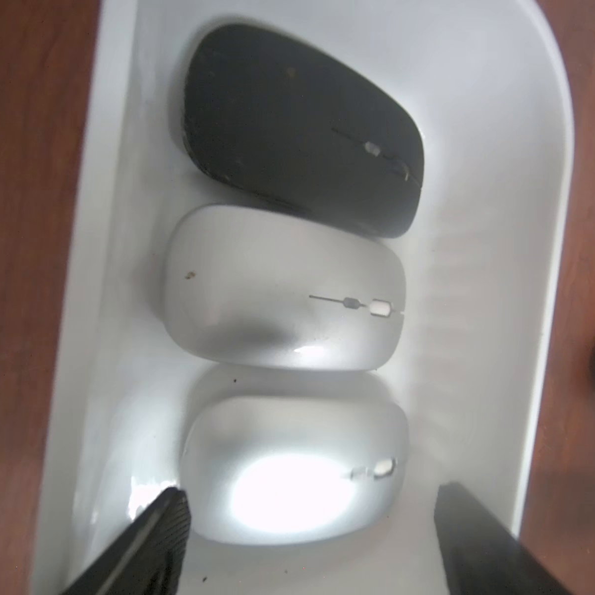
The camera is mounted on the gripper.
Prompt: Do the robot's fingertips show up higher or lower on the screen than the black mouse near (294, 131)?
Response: The robot's fingertips are lower in the frame.

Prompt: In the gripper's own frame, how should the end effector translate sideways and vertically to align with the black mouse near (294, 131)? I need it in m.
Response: To line the gripper up with the black mouse near (294, 131) in its own frame, it should move 0.008m left and 0.087m up.

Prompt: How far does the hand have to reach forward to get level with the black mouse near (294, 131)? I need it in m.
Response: Depth-wise, along the approach, the black mouse near (294, 131) lies in front of the fingers by 0.074m.

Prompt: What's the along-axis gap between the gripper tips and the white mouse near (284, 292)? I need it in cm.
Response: Depth-wise, along the approach, the white mouse near (284, 292) lies in front of the fingers by 4.9cm.

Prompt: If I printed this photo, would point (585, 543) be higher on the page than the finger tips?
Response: No.

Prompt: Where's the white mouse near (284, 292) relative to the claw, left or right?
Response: Aligning the TCP with the white mouse near (284, 292) requires a shift to the left.

